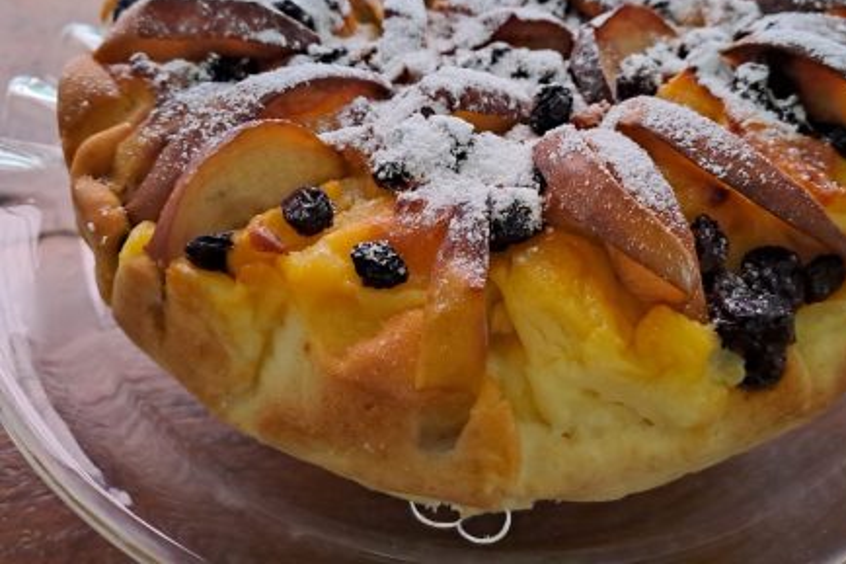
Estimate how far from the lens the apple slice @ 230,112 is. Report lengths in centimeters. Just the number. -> 40.5
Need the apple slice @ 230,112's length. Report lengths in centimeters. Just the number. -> 6.3
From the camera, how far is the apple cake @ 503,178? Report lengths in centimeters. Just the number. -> 38.9
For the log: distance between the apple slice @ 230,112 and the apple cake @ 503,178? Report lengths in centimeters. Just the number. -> 7.0
